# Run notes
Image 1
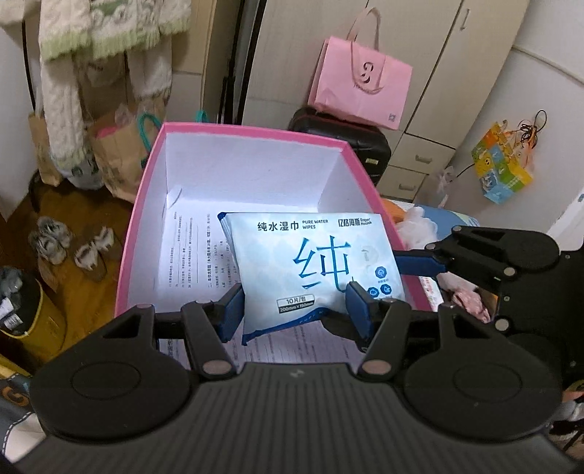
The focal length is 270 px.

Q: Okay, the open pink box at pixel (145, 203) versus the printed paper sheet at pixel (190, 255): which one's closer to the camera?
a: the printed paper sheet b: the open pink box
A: b: the open pink box
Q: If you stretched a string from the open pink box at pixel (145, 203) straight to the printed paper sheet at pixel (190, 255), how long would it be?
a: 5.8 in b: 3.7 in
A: b: 3.7 in
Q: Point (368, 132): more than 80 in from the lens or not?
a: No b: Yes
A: a: No
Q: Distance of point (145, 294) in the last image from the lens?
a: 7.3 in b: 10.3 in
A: a: 7.3 in
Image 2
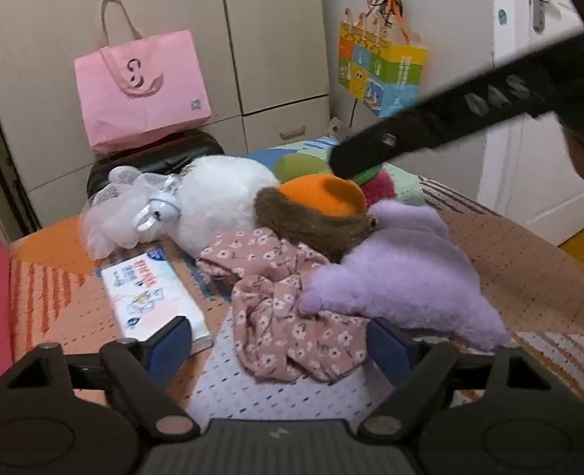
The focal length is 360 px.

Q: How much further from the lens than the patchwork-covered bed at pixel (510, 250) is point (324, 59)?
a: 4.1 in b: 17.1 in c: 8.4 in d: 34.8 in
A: d: 34.8 in
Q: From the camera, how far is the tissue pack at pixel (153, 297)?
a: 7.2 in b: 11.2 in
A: a: 7.2 in
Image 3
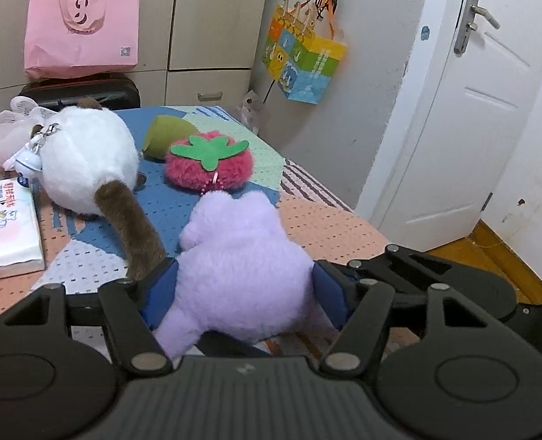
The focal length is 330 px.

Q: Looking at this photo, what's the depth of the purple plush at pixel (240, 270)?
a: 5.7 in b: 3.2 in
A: a: 5.7 in
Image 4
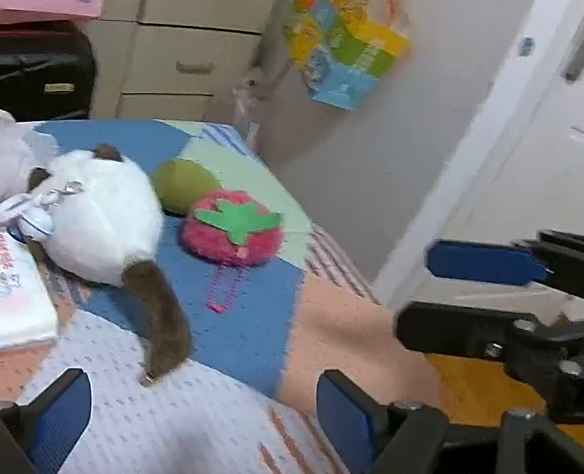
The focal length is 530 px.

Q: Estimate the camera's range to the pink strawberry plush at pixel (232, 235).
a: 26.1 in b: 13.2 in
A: b: 13.2 in
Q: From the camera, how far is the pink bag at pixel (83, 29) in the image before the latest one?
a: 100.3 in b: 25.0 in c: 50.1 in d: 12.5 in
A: b: 25.0 in
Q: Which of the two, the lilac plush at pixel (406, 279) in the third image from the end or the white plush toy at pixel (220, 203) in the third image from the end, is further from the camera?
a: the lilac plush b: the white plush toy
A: b: the white plush toy
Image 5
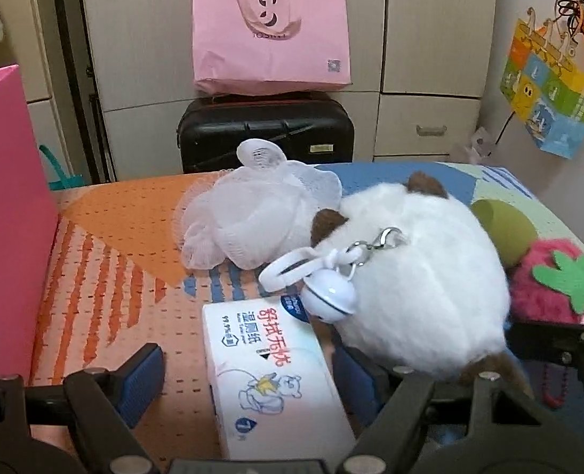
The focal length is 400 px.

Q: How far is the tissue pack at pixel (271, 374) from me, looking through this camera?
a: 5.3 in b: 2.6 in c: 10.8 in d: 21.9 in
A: a: 5.3 in
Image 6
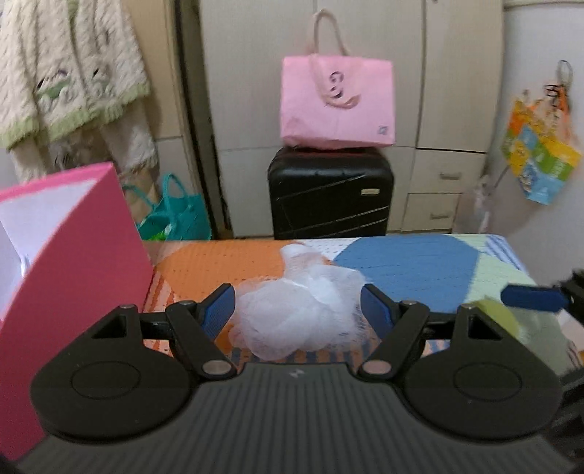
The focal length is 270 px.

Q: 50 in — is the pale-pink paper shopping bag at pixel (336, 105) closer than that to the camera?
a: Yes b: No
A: a: Yes
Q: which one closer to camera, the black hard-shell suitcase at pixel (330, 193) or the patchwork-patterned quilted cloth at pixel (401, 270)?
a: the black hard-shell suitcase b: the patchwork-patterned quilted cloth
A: b: the patchwork-patterned quilted cloth
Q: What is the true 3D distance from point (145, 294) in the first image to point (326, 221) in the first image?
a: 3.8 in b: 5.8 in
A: b: 5.8 in
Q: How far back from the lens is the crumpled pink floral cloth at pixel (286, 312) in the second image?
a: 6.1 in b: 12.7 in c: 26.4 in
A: a: 6.1 in
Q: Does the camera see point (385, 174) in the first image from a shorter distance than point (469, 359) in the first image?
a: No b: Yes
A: a: No
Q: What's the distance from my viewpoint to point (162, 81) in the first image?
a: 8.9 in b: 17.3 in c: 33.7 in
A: c: 33.7 in
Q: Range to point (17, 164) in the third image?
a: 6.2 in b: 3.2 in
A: a: 6.2 in
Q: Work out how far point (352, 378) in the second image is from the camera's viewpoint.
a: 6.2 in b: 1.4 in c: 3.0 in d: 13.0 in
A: a: 6.2 in
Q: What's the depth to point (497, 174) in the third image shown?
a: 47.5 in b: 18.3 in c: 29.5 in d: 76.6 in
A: a: 47.5 in
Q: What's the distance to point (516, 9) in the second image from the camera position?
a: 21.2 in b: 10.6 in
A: a: 21.2 in
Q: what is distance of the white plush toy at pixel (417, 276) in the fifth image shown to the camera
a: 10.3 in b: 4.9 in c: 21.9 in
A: b: 4.9 in
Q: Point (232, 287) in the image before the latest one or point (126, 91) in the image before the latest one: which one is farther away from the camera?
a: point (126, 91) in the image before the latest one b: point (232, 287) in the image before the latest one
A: a: point (126, 91) in the image before the latest one
